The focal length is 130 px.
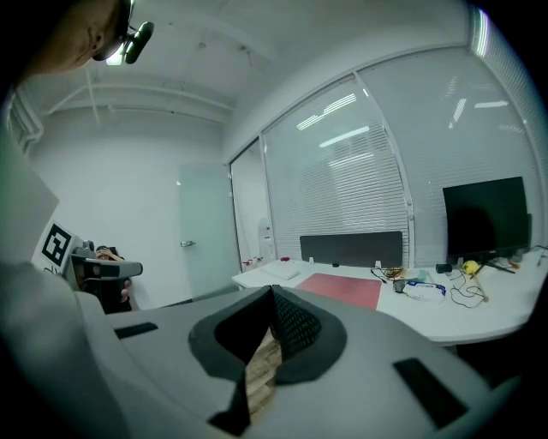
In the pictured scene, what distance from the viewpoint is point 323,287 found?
0.648m

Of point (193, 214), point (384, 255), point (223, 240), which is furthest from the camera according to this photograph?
point (223, 240)

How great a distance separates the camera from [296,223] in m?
1.213

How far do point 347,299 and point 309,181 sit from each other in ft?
3.034

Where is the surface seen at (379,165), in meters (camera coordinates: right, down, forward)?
(0.709, -0.376, 0.691)

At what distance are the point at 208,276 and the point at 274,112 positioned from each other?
240.9 cm

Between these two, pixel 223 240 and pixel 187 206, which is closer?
pixel 187 206

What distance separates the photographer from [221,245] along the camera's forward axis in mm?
1928

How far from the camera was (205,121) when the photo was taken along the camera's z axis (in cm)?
193.7

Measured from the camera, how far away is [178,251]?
1.567 metres

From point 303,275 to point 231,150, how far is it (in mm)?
2111

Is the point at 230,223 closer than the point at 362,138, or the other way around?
the point at 362,138

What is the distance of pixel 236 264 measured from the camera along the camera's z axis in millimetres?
2033

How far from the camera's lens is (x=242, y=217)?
7.390 ft

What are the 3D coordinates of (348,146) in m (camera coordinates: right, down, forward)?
(0.562, -0.565, 0.821)

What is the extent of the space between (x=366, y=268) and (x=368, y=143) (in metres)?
0.875

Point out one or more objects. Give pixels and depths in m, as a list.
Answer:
- desk mat (347, 288): 0.583 m

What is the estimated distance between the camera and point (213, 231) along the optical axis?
6.165ft
